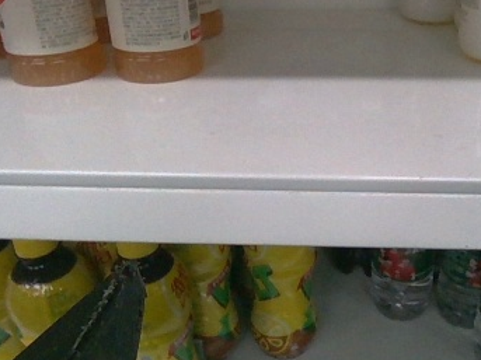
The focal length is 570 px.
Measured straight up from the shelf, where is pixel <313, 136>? 0.0 cm
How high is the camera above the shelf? 14.8 cm
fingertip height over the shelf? 7.8 cm
